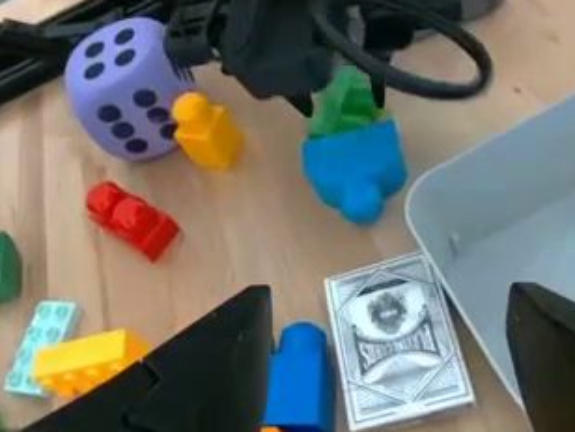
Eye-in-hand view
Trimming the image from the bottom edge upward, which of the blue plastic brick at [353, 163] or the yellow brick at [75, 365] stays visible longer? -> the blue plastic brick
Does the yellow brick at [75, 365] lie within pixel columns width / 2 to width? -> no
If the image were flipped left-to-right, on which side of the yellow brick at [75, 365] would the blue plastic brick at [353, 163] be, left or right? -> left
